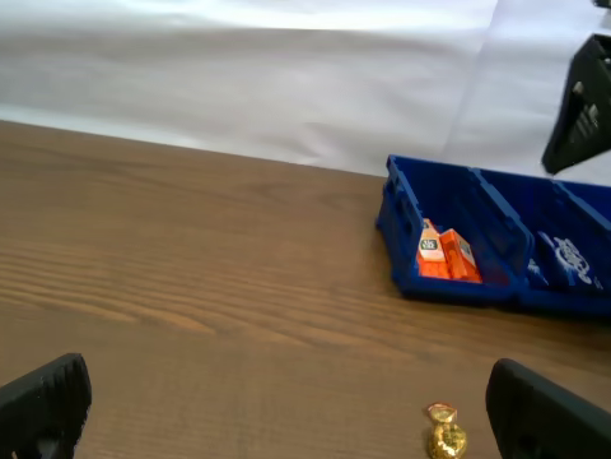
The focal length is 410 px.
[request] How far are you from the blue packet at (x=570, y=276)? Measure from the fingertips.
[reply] Roughly 38.0cm
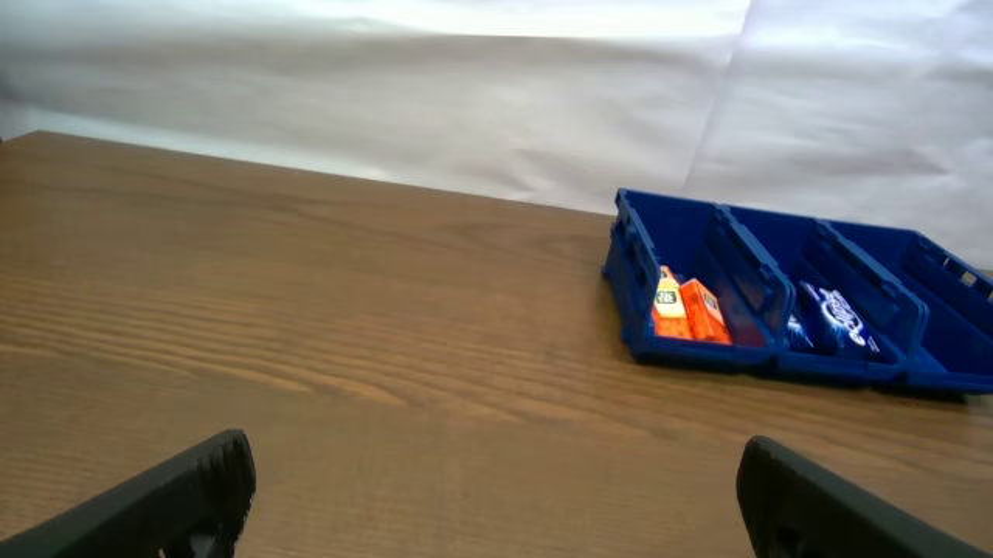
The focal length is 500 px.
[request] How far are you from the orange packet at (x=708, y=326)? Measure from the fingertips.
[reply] Roughly 33.7cm
